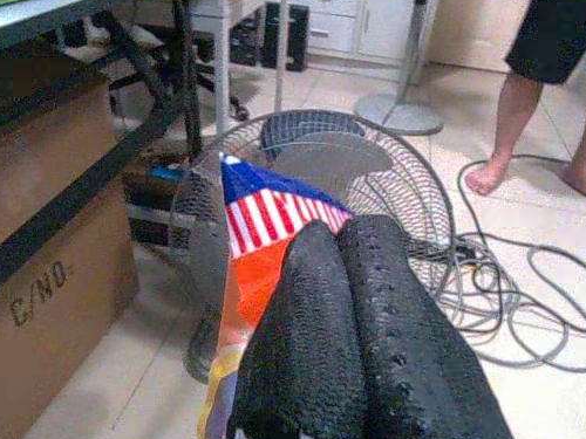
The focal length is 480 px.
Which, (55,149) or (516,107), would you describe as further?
(516,107)

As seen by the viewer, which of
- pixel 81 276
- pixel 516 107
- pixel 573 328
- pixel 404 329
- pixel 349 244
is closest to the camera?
pixel 404 329

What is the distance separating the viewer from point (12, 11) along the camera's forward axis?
42.2cm

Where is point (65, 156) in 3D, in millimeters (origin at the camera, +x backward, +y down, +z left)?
(-773, -104, 373)

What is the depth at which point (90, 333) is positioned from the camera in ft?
3.19

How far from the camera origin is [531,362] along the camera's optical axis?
1064mm

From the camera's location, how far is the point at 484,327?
113.4 cm

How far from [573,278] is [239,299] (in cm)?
144.3

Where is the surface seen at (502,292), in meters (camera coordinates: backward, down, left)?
(-1.228, 0.190, -0.549)

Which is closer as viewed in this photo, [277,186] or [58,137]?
[277,186]

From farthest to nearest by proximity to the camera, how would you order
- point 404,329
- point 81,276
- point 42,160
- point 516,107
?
point 516,107 > point 81,276 > point 42,160 > point 404,329

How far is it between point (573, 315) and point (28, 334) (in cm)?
122.3

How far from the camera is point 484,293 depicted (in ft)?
4.02

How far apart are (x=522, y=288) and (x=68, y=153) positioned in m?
1.13

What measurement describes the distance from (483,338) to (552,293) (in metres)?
0.30

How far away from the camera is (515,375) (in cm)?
103.4

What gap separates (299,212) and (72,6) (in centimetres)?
45.9

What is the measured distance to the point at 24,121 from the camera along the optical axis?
0.67 metres

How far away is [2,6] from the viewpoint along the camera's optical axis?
16.99 inches

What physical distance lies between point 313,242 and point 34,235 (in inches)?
21.76

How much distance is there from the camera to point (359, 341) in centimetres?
6.3

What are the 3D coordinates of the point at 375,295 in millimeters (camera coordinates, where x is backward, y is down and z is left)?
(-67, 11, -12)
